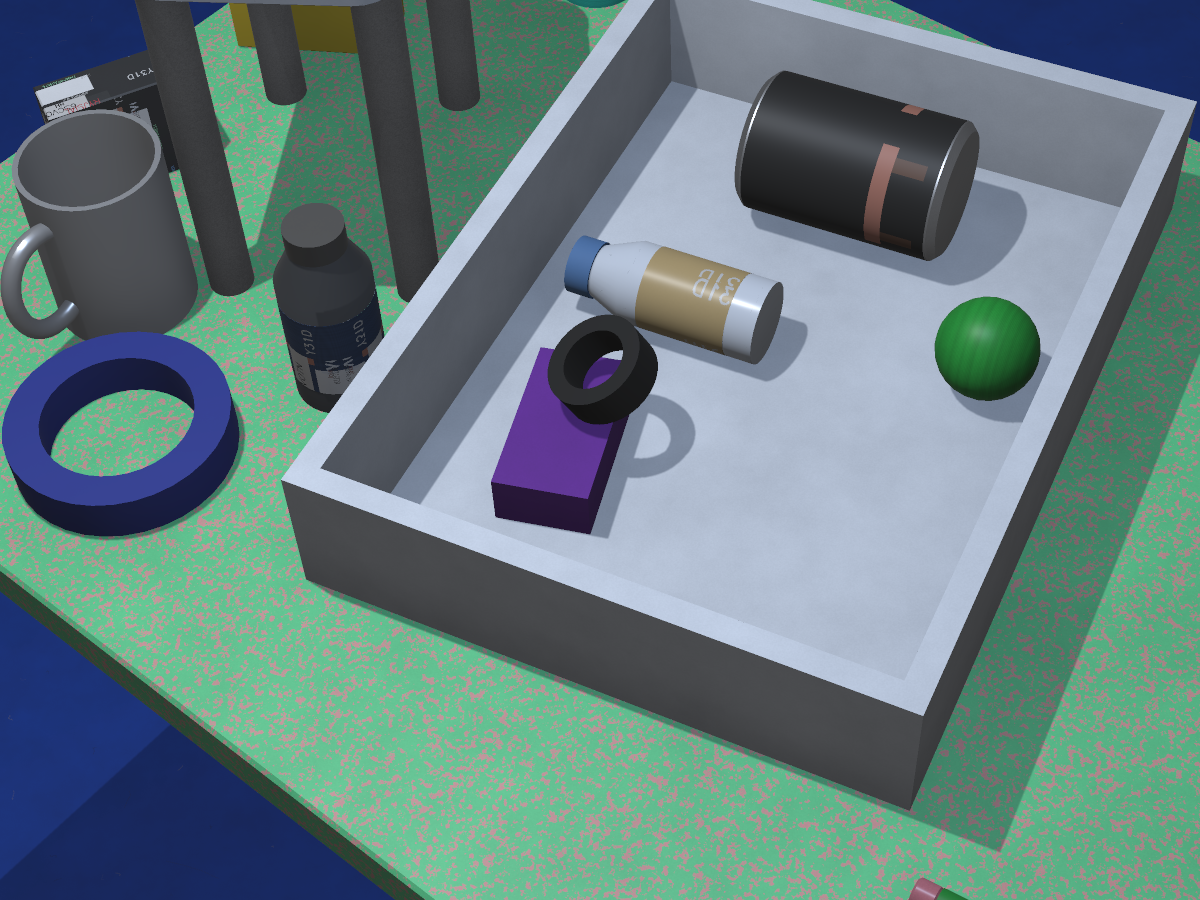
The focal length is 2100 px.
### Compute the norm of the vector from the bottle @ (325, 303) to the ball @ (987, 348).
31.5 centimetres.

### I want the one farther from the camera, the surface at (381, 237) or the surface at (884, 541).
The surface at (381, 237).

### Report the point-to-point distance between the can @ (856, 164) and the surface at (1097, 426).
17.7 centimetres.

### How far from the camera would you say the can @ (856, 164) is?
105.5 centimetres.

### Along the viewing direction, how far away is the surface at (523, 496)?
98.2 centimetres.

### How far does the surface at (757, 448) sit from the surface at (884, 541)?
8.1 centimetres.

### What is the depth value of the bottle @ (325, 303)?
99.2 centimetres.

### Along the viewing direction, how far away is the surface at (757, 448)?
102.1 centimetres.

